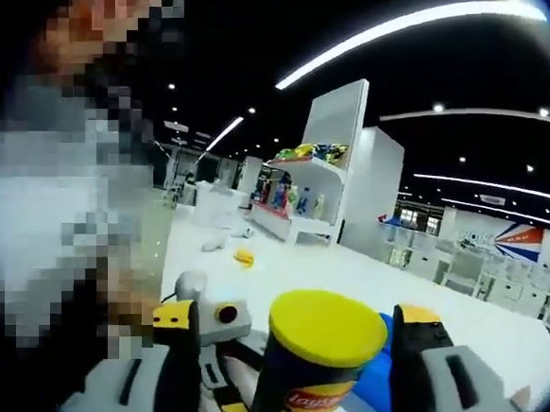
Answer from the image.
Is it the case that the yellow lid at pixel x=327, y=327 is closer to the camera than the surface at x=422, y=220? Reply YES or NO.

YES

Compared with the surface at x=323, y=266, is the surface at x=282, y=353 farther from the camera? Reply YES or NO.

NO

In terms of distance from the camera, by what margin does the surface at x=271, y=271 exceed the surface at x=252, y=355?

About 49.6 cm further away.

Depth of the surface at x=276, y=255 from the viewer?

88.9 cm from the camera.

Where along the depth axis is the surface at x=206, y=242, counting from the camera?

78.8 cm.

